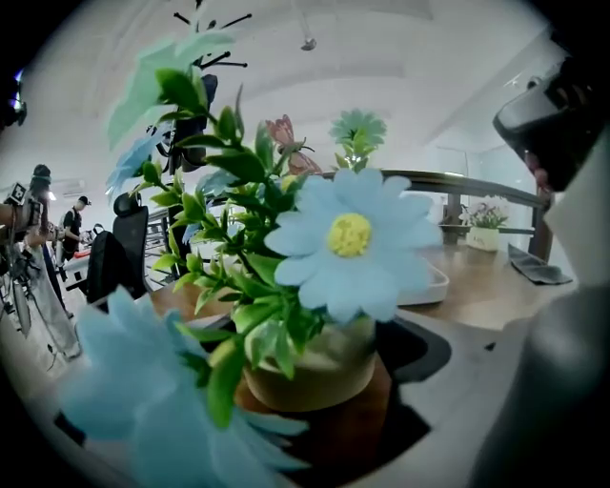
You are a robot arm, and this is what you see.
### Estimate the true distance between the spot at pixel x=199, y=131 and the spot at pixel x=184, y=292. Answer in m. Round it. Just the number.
0.41

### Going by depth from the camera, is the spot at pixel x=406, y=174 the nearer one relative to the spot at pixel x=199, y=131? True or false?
False

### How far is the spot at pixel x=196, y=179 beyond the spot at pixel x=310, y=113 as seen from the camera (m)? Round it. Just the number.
0.49

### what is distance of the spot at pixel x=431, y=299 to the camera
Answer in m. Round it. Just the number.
0.15

